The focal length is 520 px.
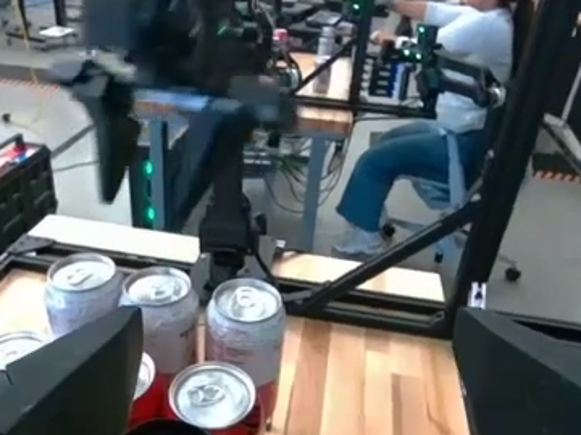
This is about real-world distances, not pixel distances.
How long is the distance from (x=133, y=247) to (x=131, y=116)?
2.012 ft

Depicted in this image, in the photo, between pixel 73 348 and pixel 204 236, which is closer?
pixel 73 348

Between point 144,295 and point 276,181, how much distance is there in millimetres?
2722

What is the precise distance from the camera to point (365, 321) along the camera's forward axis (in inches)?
31.92

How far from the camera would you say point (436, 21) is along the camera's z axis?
1.870 meters

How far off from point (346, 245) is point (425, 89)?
942mm

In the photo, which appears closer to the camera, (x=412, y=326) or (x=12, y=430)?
(x=12, y=430)

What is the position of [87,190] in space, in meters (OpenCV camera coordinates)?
(-1.180, -0.155, 2.976)

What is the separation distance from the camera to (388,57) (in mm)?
1952

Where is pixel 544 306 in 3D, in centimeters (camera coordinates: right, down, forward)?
(113.1, 40.2, 238.5)

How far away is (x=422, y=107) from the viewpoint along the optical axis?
6.424 ft

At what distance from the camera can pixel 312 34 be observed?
2.500m

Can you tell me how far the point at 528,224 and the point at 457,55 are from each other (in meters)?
1.658

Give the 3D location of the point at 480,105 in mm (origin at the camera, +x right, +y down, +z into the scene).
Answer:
(597, -354, 1710)

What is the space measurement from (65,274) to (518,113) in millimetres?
530

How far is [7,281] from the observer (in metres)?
0.828

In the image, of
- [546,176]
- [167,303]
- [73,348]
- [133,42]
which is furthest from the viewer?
[546,176]

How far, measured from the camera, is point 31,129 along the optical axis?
146.78 inches

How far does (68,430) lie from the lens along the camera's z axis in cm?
7.1

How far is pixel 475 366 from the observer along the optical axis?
9.8 centimetres

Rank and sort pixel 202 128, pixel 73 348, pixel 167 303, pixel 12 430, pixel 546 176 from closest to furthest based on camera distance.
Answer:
pixel 12 430
pixel 73 348
pixel 202 128
pixel 167 303
pixel 546 176

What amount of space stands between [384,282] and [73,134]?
11.182ft

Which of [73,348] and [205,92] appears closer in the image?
[73,348]
